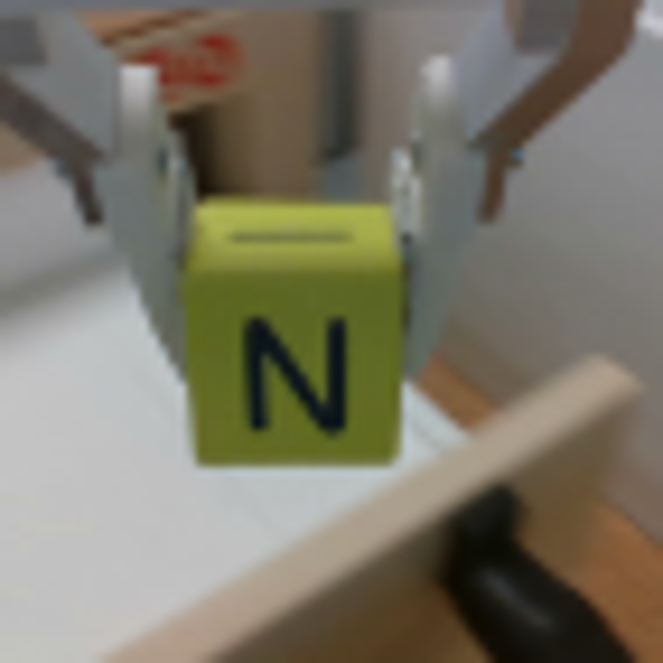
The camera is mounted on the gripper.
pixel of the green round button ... No green round button visible.
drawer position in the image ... 70,462
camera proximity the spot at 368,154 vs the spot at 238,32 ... spot at 238,32
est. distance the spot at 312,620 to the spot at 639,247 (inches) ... 10.7
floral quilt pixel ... Not in the image.
